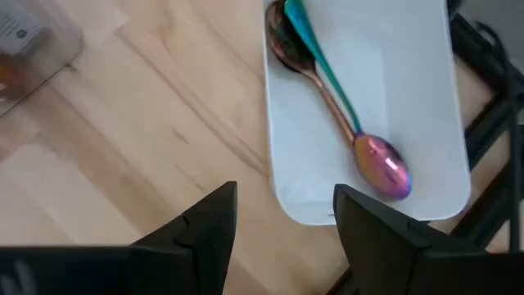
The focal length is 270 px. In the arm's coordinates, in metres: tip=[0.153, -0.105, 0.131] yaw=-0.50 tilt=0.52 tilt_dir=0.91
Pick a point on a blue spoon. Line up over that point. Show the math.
Blue spoon: pixel (321, 64)
Going straight down, the gripper lands at: (258, 192)
Gap right in the picture ≈ 0.058 m
Gap up in the picture ≈ 0.122 m
Picture right, in the arm's axes = (cos(yaw), sin(yaw)) = (cos(-0.50), sin(-0.50)) = (0.878, -0.479)
Picture up, in the arm's axes = (-sin(yaw), cos(yaw)) = (0.479, 0.878)
Move = gap right * picture right + gap up * picture up = 0.058 * (0.878, -0.479) + 0.122 * (0.479, 0.878) = (0.109, 0.079) m
New position = tip + move = (0.153, -0.105) + (0.109, 0.079) = (0.262, -0.026) m
Distance to move = sqrt(0.109^2 + 0.079^2) = 0.135 m
Already lined up (within 0.02 m)? 0.135 >= 0.02, so no
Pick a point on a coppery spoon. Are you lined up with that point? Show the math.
Coppery spoon: pixel (377, 160)
Going straight down, the gripper lands at: (258, 192)
Gap right in the picture ≈ 0.102 m
Gap up in the picture ≈ 0.028 m
Picture right, in the arm's axes = (cos(yaw), sin(yaw)) = (cos(-0.50), sin(-0.50)) = (0.878, -0.479)
Picture up, in the arm's axes = (-sin(yaw), cos(yaw)) = (0.479, 0.878)
Move = gap right * picture right + gap up * picture up = 0.102 * (0.878, -0.479) + 0.028 * (0.479, 0.878) = (0.103, -0.024) m
New position = tip + move = (0.153, -0.105) + (0.103, -0.024) = (0.256, -0.129) m
Distance to move = sqrt(0.103^2 + (-0.024)^2) = 0.106 m
Lined up (within 0.02 m)? 0.106 >= 0.02, so no
